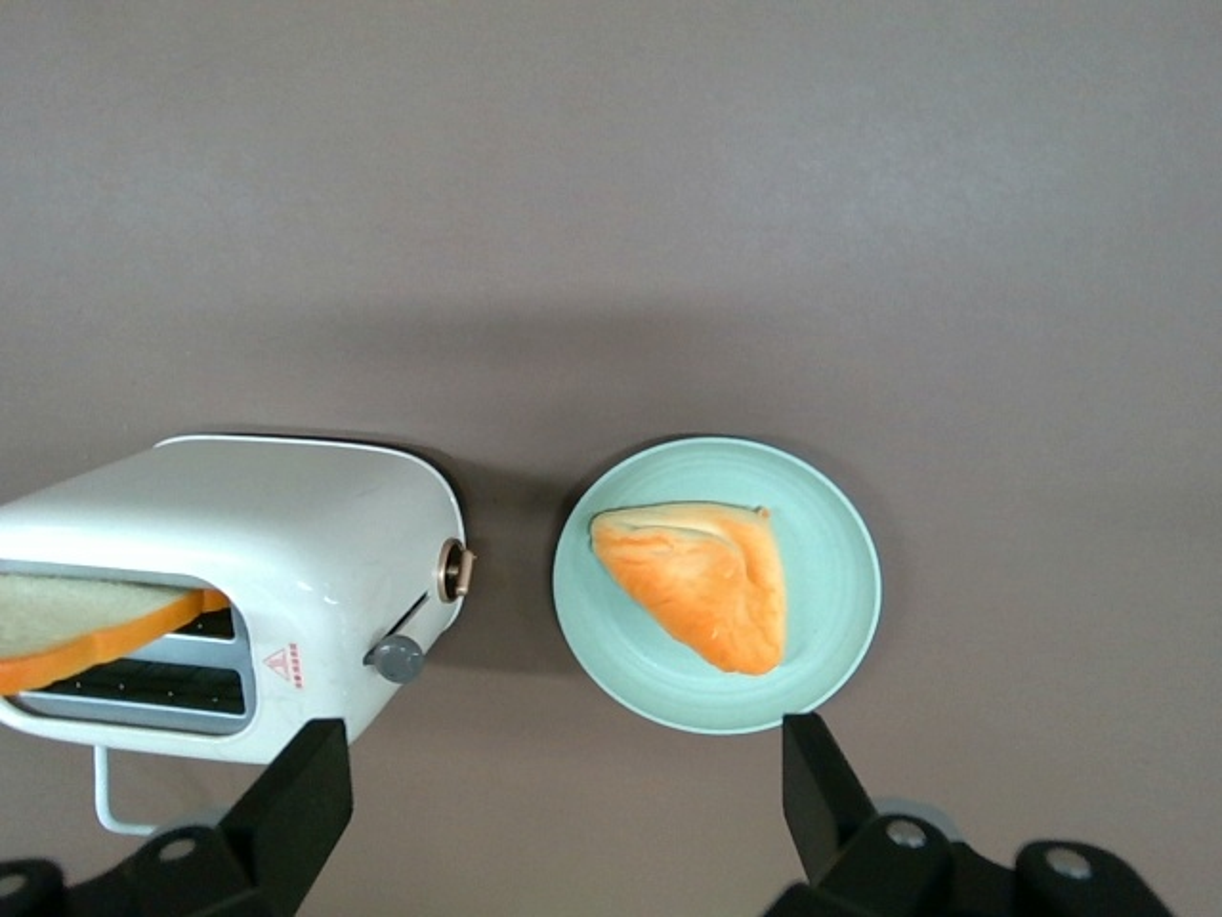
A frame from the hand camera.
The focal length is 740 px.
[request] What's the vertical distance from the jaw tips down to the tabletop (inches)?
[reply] approx. 12 inches
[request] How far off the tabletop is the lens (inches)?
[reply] approx. 17 inches
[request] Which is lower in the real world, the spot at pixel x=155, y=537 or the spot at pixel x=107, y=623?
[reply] the spot at pixel x=155, y=537
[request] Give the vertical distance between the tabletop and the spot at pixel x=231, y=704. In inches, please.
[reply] approx. 6 inches
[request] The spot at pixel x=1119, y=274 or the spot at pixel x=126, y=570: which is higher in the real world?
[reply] the spot at pixel x=126, y=570
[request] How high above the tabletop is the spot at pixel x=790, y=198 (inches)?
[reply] approx. 0 inches
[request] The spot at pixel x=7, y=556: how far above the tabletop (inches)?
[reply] approx. 6 inches
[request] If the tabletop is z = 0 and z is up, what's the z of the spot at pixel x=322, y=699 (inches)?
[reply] approx. 6 inches
